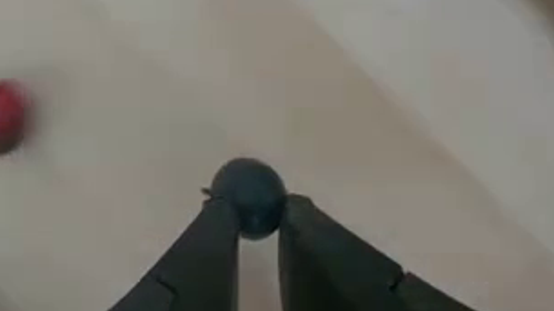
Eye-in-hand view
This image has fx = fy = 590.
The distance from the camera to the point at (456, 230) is 0.18 meters.
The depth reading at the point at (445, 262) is 0.18 meters.
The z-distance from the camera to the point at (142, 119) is 0.17 meters.
